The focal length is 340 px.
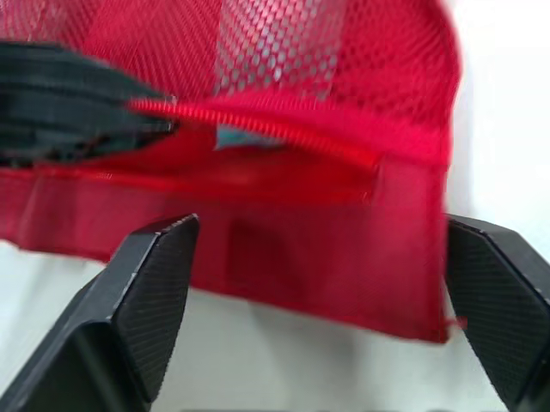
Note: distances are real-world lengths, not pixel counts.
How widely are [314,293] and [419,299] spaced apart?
29 mm

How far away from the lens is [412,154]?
9.1 centimetres

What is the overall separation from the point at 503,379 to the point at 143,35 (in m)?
0.17

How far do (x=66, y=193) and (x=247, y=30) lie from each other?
0.313ft

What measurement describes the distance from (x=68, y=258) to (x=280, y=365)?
11.1cm

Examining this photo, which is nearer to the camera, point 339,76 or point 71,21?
point 339,76

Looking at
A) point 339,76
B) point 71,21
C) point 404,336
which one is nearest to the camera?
point 404,336

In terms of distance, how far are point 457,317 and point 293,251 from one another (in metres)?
0.04

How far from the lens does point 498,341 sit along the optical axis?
0.227ft

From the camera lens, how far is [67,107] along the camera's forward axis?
0.09m

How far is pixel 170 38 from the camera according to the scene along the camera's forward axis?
0.469ft

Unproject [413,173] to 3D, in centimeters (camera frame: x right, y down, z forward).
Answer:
(3.7, -0.8, 9.1)

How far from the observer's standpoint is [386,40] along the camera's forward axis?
11.2cm

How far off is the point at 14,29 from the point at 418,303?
0.22 metres

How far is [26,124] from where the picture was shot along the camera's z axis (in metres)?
0.09

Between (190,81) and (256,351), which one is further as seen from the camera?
(190,81)

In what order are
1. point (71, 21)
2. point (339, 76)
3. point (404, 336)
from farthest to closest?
point (71, 21) → point (339, 76) → point (404, 336)

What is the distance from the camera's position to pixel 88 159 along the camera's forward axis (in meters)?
0.10

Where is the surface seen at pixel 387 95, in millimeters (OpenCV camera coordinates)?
(33, -32, 101)

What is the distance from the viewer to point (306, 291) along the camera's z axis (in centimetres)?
9.8

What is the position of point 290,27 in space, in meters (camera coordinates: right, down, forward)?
(0.005, -0.064, 0.122)

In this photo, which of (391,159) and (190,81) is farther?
(190,81)

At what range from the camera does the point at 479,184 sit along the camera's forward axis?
0.328 feet
